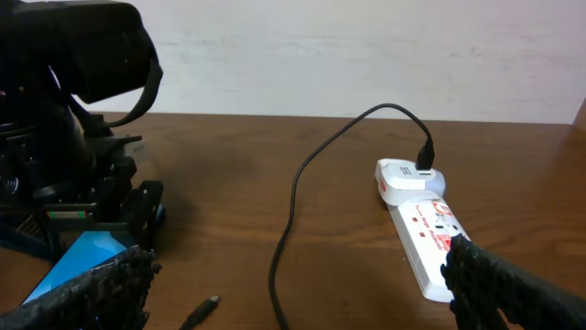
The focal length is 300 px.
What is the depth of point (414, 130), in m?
0.56
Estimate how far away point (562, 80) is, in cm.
55.2
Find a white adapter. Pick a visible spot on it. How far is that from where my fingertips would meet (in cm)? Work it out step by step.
Where the fingertips would meet: at (289, 273), depth ~ 9.5 cm
White adapter: at (412, 188), depth ~ 32.6 cm
Ahead = object depth - fingertip depth = 32.6 - 9.5 = 23.1 cm
Right of the fingertips ~ 13.4 cm
Down from the fingertips ~ -0.8 cm
Distance = sqrt(ahead**2 + right**2 + down**2) = sqrt(23.1**2 + 13.4**2 + (-0.8)**2) = 26.7 cm
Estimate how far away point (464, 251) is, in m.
0.08
